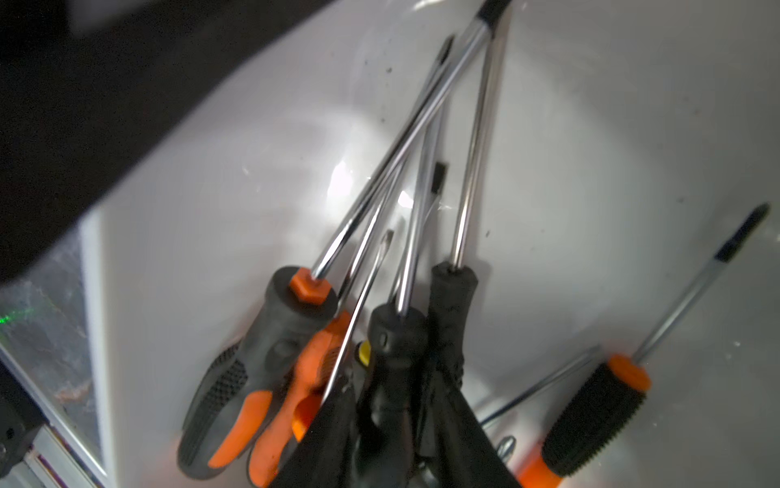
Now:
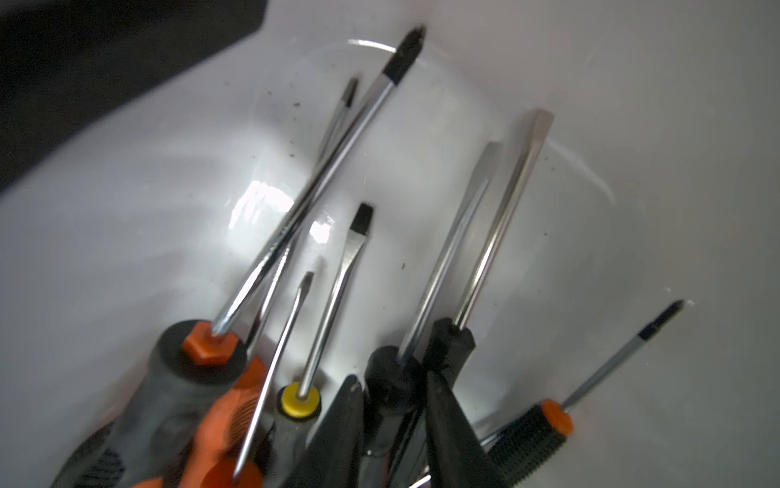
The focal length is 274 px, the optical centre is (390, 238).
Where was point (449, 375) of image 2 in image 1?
on the gripper
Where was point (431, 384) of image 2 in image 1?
on the gripper
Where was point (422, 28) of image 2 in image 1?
out of view
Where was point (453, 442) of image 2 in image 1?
on the gripper
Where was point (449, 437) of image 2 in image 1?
on the gripper
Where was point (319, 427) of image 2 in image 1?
on the gripper
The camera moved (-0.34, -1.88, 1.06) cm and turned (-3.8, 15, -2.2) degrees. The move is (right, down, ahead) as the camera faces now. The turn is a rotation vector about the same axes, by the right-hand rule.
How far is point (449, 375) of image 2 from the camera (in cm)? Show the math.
Same point in image 1: it moves with the camera, so can't triangulate
Depth by eye ≈ 10.2 cm
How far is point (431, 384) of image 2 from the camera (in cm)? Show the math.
Same point in image 1: it moves with the camera, so can't triangulate
Depth by eye ≈ 8.8 cm
